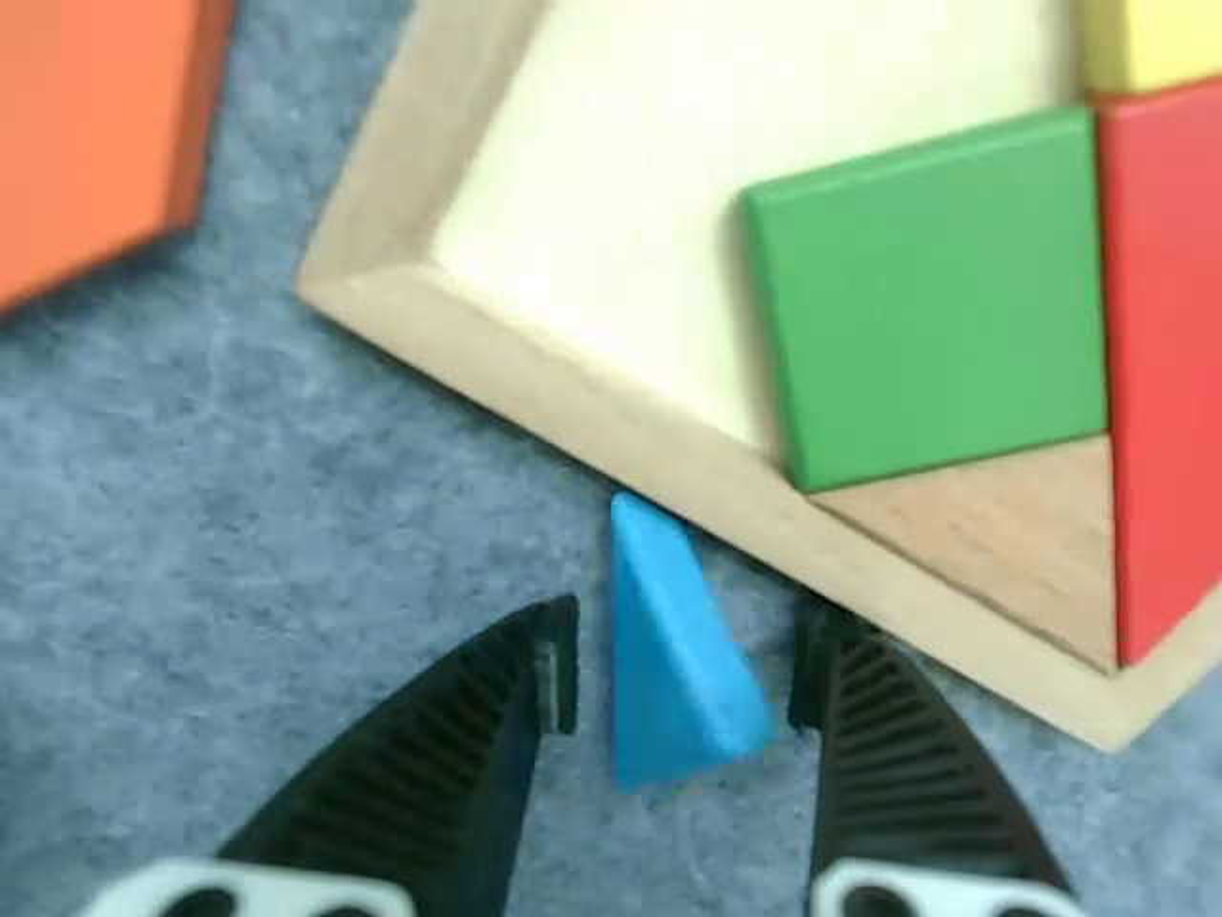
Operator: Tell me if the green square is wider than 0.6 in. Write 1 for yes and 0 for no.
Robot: 1
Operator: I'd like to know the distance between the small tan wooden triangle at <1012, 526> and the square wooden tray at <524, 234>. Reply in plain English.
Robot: About 2.7 in, straight-line.
